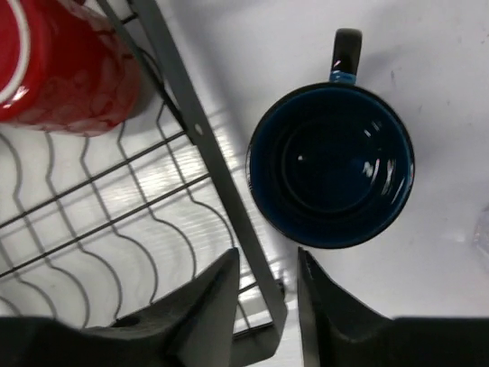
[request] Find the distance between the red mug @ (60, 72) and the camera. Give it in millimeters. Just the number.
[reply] 191
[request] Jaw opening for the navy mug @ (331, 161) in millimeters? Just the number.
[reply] 85
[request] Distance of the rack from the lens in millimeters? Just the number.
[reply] 306
